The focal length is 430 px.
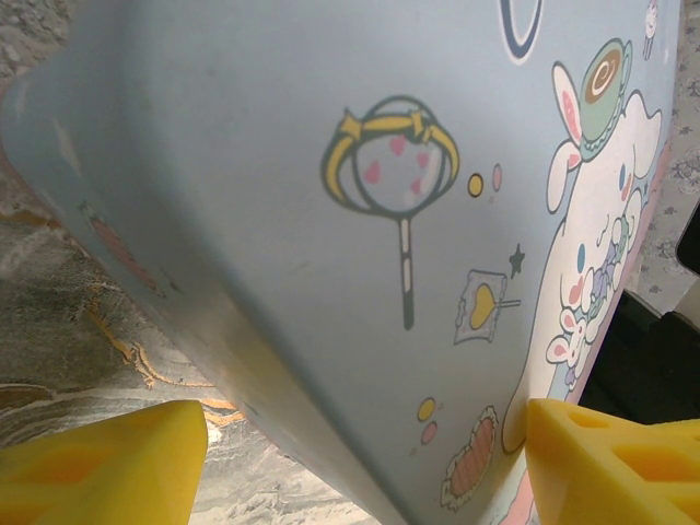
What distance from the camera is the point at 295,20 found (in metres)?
0.043

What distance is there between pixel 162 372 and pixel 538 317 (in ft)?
0.293

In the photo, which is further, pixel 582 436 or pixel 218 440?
pixel 218 440

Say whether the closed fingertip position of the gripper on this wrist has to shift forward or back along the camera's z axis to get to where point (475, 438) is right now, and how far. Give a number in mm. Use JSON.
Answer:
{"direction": "back", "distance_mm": 19}

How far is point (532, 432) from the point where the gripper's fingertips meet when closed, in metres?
0.036

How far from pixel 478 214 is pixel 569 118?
0.034 meters

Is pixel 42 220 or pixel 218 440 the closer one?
pixel 42 220

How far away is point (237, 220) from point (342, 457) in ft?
0.131

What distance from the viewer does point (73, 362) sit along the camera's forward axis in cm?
9.3

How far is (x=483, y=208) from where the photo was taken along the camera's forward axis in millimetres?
62

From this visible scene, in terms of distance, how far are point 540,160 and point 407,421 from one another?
0.048m

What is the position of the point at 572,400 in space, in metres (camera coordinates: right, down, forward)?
(0.055, 0.034, 0.104)

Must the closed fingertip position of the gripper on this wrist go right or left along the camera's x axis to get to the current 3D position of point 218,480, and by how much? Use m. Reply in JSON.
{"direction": "left", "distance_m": 0.040}

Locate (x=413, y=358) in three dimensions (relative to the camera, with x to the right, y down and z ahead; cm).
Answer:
(0.9, 1.3, 5.9)

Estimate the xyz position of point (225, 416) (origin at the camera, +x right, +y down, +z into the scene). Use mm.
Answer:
(-36, 45, 124)

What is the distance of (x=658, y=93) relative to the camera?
0.117 metres

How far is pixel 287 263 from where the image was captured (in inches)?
1.87

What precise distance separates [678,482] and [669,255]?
2.156 ft

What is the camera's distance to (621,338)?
16.8cm

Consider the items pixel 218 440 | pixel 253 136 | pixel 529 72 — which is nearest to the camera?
pixel 253 136

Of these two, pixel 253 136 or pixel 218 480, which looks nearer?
pixel 253 136

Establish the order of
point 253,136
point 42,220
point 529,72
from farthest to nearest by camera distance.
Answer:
1. point 42,220
2. point 529,72
3. point 253,136

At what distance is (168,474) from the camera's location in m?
0.078

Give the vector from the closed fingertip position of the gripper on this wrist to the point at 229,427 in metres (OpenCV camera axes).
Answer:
(-0.037, 0.014, 0.033)

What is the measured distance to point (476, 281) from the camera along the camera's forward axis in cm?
6.4

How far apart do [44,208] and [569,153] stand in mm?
101

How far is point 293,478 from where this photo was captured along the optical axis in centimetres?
15.0
